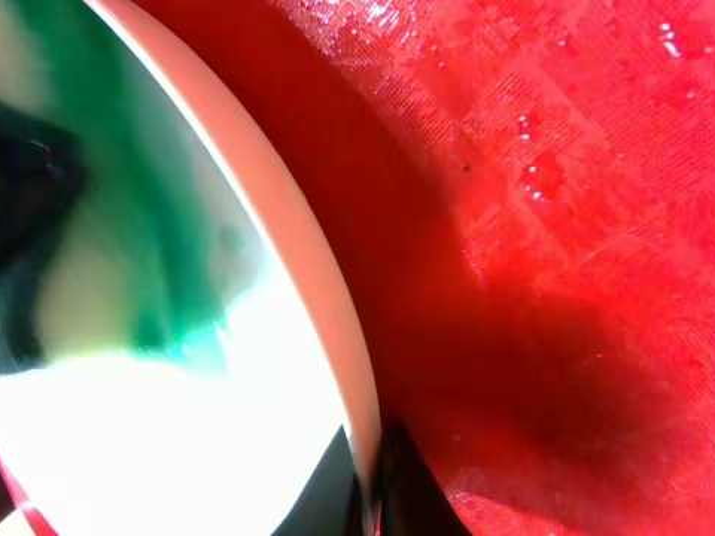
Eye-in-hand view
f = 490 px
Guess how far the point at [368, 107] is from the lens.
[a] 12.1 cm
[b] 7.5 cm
[b] 7.5 cm
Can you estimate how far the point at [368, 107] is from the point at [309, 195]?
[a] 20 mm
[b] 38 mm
[a] 20 mm
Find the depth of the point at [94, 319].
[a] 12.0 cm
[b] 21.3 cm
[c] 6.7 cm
[a] 12.0 cm
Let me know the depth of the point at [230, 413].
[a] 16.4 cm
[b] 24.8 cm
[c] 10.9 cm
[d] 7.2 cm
[c] 10.9 cm
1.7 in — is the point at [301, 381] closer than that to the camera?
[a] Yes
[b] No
[b] No
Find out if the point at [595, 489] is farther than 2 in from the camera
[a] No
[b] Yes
[b] Yes
